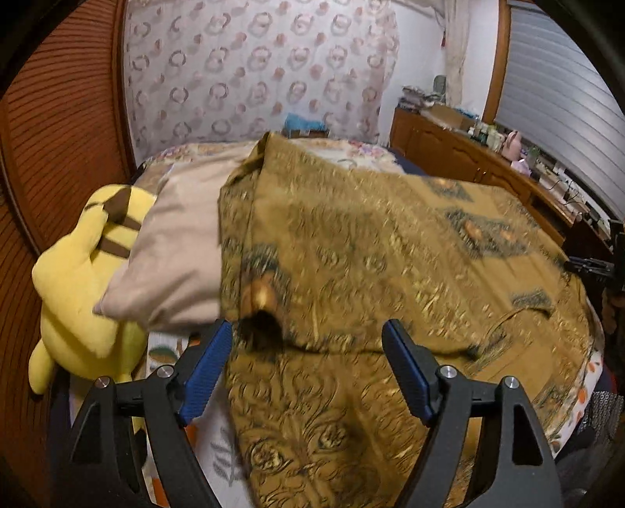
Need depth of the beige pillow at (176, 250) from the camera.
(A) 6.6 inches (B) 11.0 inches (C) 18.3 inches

(A) 6.6 inches

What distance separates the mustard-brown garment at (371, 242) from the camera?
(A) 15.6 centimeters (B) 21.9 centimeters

(B) 21.9 centimeters

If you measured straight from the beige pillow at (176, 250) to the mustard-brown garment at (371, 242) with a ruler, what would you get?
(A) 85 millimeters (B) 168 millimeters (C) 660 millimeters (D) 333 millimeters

(B) 168 millimeters

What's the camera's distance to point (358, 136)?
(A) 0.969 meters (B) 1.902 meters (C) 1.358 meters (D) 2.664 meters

(B) 1.902 meters

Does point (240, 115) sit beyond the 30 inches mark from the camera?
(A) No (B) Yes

(B) Yes

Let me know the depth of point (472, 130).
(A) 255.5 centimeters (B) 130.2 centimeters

(B) 130.2 centimeters

